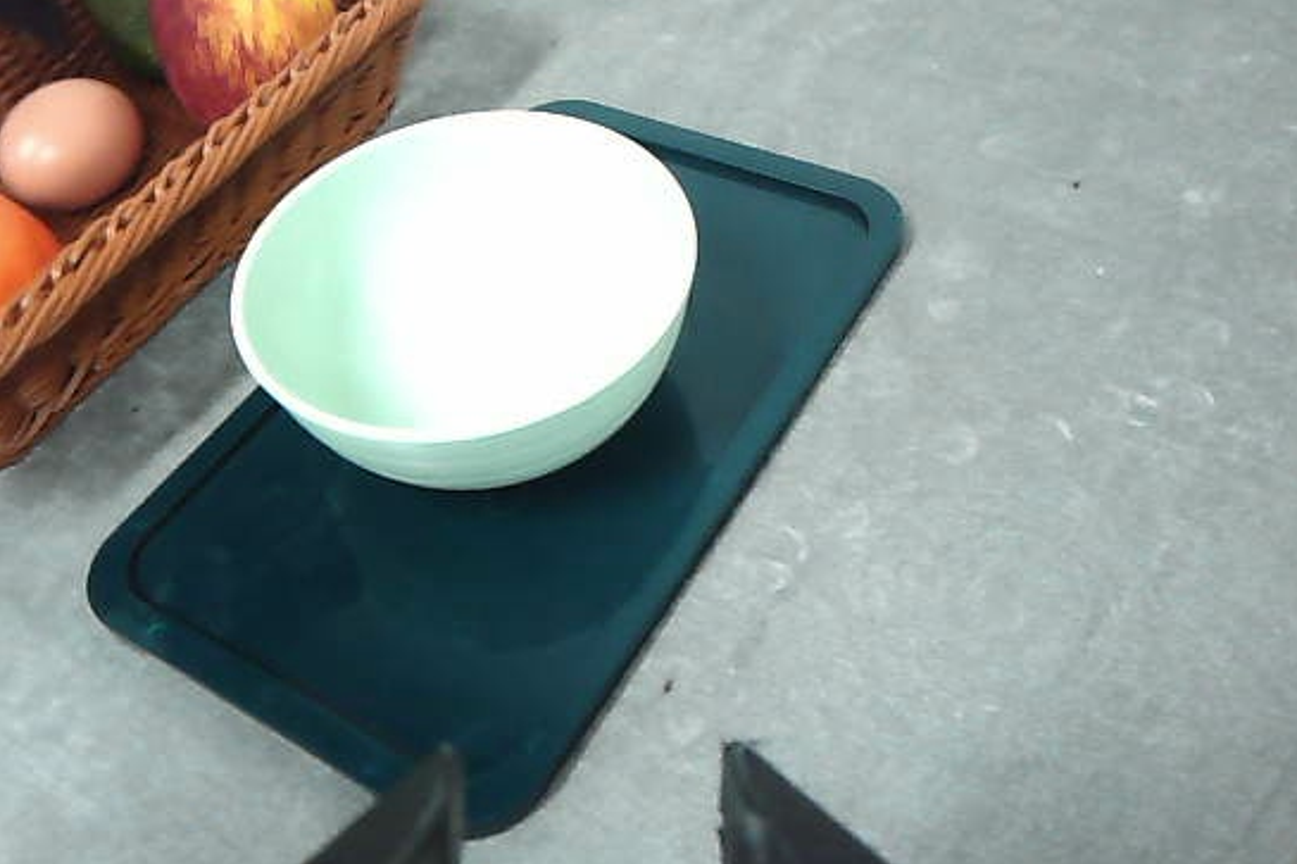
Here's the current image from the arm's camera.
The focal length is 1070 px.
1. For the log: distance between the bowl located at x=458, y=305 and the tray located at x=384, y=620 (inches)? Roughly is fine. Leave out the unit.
4
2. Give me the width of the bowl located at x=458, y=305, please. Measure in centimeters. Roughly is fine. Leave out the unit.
13
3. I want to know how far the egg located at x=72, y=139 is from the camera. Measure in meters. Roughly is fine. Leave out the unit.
0.39
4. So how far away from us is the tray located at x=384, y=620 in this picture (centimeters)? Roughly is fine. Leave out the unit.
31
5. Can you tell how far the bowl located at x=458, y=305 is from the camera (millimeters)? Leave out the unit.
361
